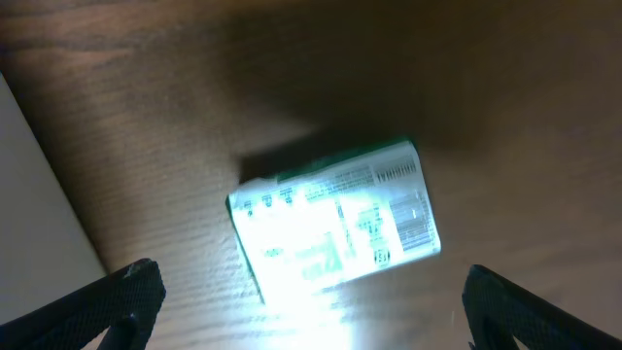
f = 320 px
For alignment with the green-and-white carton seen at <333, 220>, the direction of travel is right.
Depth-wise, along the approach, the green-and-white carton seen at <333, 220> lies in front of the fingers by 5 centimeters.
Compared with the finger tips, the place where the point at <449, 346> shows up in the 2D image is lower.
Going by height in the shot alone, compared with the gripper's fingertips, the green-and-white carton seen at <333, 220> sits higher.
